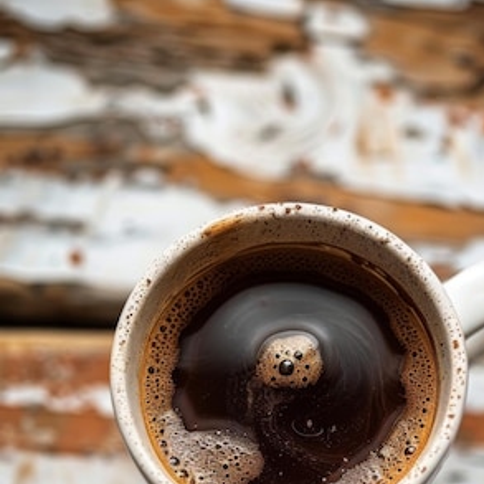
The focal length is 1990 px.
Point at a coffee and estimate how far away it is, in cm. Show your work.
Location: (288, 387)
Edges: (146, 410), (433, 360)
Size in the image = sqrt((433 - 146)**2 + (410 - 360)**2) = 291 px
True size ~ 7.4 cm
Depth = focal length * true size / size in the image = 1990 * 7.4 / 291 = 50.6 cm
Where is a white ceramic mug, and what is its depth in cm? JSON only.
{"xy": [448, 326], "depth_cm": 47.3}
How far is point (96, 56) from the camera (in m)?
0.58
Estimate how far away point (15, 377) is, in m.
0.57
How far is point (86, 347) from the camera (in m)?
0.57
